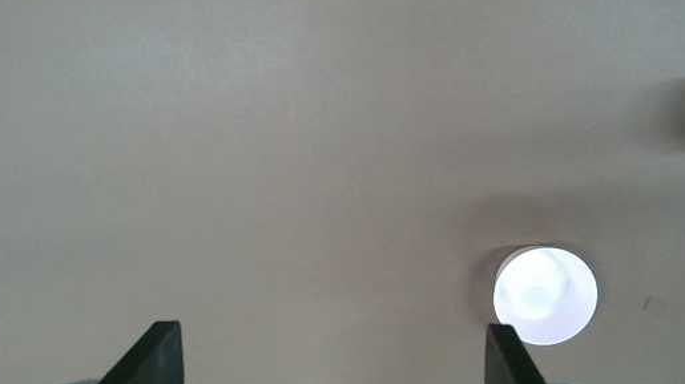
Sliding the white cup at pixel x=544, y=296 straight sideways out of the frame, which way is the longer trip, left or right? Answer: left
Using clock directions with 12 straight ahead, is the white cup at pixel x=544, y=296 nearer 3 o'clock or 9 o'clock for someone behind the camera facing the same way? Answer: 3 o'clock
